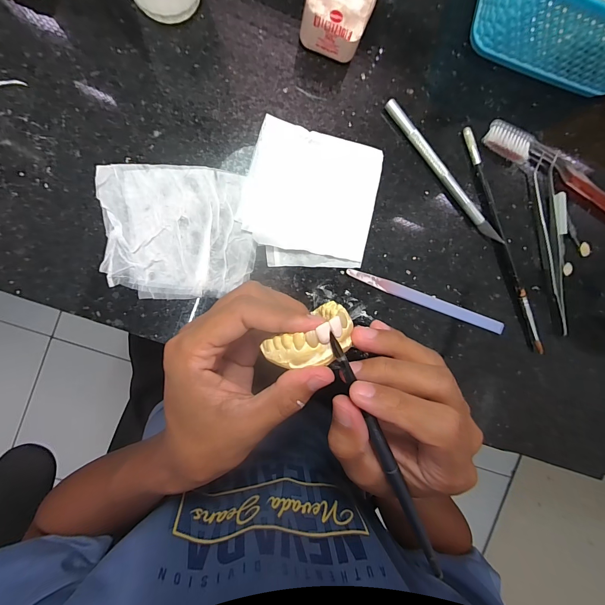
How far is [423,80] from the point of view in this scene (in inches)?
9.46

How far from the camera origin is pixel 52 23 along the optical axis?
20.6 cm

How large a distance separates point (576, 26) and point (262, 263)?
0.841ft

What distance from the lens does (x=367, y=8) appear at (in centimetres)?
20.2

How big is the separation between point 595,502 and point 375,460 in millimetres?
1162

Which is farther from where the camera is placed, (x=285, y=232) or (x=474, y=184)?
(x=474, y=184)

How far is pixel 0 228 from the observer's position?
20.9 cm

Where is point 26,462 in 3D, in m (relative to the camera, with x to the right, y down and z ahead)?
(-0.306, 0.177, 0.351)

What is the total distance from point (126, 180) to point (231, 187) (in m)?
0.071

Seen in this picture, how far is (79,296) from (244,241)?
4.68 inches

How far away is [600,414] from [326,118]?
1.118ft

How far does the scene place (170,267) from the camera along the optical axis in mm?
225

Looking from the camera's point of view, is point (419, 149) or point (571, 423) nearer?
point (419, 149)

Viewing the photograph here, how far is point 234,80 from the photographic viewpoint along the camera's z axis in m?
0.223

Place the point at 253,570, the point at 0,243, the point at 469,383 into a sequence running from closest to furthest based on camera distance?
the point at 0,243 → the point at 253,570 → the point at 469,383

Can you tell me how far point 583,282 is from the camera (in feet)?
0.880

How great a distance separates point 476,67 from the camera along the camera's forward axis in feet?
0.807

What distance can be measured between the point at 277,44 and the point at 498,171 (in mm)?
194

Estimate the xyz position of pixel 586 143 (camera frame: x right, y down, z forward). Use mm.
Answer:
(234, -131, 261)

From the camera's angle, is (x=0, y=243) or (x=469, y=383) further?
(x=469, y=383)

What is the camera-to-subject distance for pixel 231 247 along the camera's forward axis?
230 millimetres

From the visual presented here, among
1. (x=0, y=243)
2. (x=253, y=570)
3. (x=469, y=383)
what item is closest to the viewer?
(x=0, y=243)

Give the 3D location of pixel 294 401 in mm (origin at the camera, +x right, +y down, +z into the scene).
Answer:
(-4, 50, 161)
